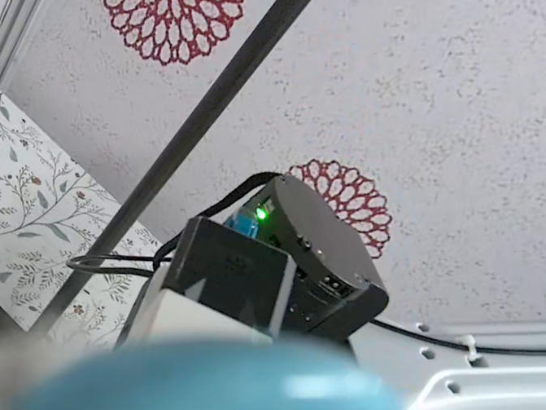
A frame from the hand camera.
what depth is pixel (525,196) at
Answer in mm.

806 millimeters

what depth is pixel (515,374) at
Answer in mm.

320 millimeters

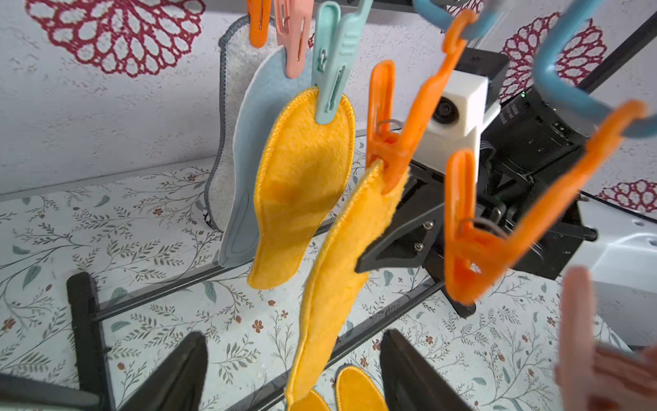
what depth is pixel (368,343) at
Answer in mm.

440 millimeters

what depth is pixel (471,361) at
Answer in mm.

494 millimeters

